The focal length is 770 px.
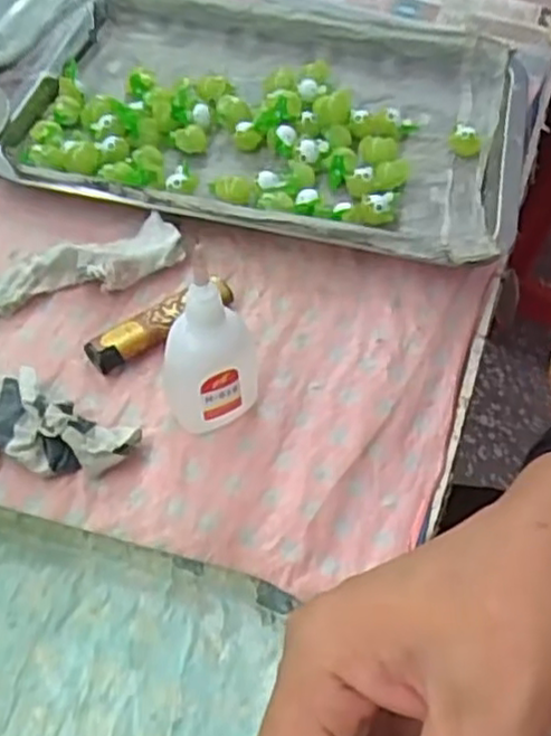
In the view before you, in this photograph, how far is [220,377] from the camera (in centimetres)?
34.8

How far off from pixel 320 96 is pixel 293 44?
0.064 m

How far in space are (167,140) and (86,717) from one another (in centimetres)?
33.8

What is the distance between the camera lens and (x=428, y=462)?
1.237 ft

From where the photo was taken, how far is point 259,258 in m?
0.438

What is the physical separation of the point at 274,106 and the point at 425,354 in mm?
184

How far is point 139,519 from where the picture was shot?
1.132 ft

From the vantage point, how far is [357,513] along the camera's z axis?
35.4 cm

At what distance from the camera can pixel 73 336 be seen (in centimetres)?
40.1

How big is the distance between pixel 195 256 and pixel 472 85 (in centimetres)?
23.6

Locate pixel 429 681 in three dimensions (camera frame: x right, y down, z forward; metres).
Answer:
(0.040, 0.081, 0.197)

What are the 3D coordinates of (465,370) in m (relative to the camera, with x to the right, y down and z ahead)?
(0.102, 0.002, 0.410)

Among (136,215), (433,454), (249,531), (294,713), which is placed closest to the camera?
(294,713)

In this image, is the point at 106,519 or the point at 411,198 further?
the point at 411,198

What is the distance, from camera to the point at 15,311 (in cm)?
40.6

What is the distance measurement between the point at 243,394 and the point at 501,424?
0.933 m

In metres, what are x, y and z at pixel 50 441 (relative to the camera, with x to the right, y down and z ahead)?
(-0.101, 0.033, 0.348)

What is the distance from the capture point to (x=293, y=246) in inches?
17.37

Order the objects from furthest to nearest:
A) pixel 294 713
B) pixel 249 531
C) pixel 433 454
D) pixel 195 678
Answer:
pixel 433 454, pixel 249 531, pixel 195 678, pixel 294 713

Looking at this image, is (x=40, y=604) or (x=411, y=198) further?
(x=411, y=198)

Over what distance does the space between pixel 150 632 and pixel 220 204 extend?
23.1cm

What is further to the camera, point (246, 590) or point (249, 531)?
point (249, 531)

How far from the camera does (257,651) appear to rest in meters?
0.303
